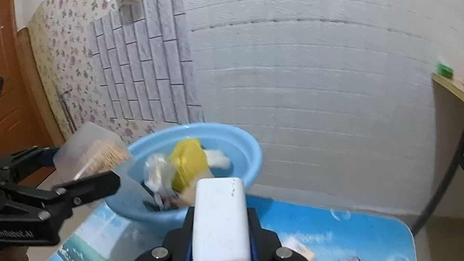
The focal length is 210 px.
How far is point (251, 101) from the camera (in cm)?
72.6
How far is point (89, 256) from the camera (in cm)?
26.7
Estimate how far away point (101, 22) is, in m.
0.740
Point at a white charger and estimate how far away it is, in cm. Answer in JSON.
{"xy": [221, 249], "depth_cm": 8.2}
